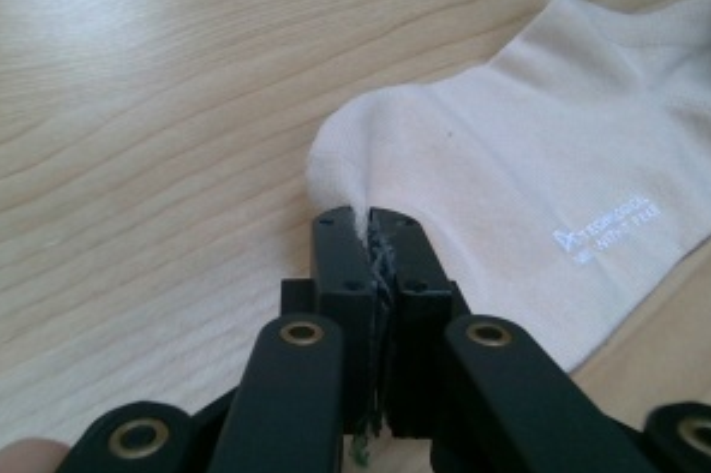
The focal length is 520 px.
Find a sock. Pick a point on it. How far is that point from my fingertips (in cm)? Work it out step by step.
Where the fingertips would meet: pixel (354, 279), depth: about 11.4 cm
Sock: pixel (570, 162), depth: about 14.9 cm
Ahead = object depth - fingertip depth = 14.9 - 11.4 = 3.5 cm
Right of the fingertips: about 6.5 cm
Down from the fingertips: about -3.1 cm
Distance = sqrt(ahead^2 + right^2 + down^2) = sqrt(3.5^2 + 6.5^2 + (-3.1)^2) = 8.0 cm
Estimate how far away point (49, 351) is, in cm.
10.3
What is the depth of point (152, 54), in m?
0.15
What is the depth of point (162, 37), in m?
0.15
